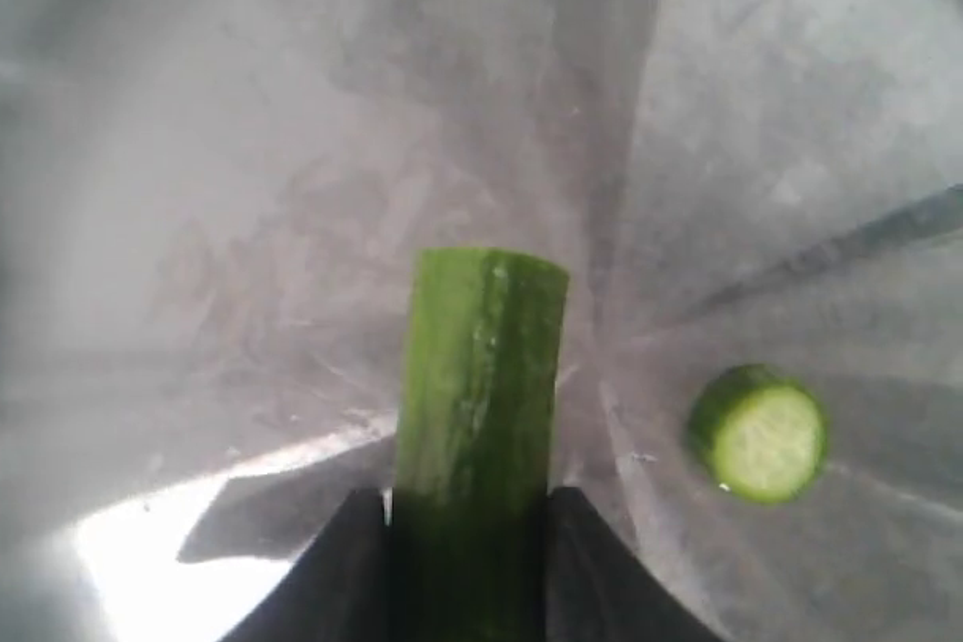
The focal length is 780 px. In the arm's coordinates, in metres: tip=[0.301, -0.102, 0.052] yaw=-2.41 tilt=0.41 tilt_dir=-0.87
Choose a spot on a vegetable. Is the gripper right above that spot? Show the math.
Vegetable: pixel (476, 438)
Spot straight below the gripper: (465, 545)
Offset right in the picture ≈ 0.002 m
Offset up in the picture ≈ 0.017 m
Picture right, in the arm's axes = (cos(yaw), sin(yaw)) = (cos(-2.41), sin(-2.41)) = (-0.744, -0.668)
Picture up, in the arm's axes = (-sin(yaw), cos(yaw)) = (0.668, -0.744)
Move = offset right × picture right + offset up × picture up = 0.002 × (-0.744, -0.668) + 0.017 × (0.668, -0.744) = (0.010, -0.014) m
Goal = tip + move = (0.301, -0.102) + (0.010, -0.014) = (0.311, -0.116) m
Distance to move = √(0.010² + (-0.014)²) = 0.017 m
Lined up (within 0.02 m)? 0.017 < 0.02, so yes
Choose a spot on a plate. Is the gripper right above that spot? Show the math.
Plate: pixel (190, 231)
Spot straight below the gripper: (465, 545)
Offset right in the picture ≈ -0.054 m
Offset up in the picture ≈ 0.054 m
Picture right, in the arm's axes = (cos(yaw), sin(yaw)) = (cos(-2.41), sin(-2.41)) = (-0.744, -0.668)
Picture up, in the arm's axes = (-sin(yaw), cos(yaw)) = (0.668, -0.744)
Move = offset right × picture right + offset up × picture up = -0.054 × (-0.744, -0.668) + 0.054 × (0.668, -0.744) = (0.076, -0.004) m
Goal = tip + move = (0.301, -0.102) + (0.076, -0.004) = (0.377, -0.106) m
Distance to move = √(0.076² + (-0.004)²) = 0.076 m
Lined up (within 0.02 m)? 0.076 ≥ 0.02, so no
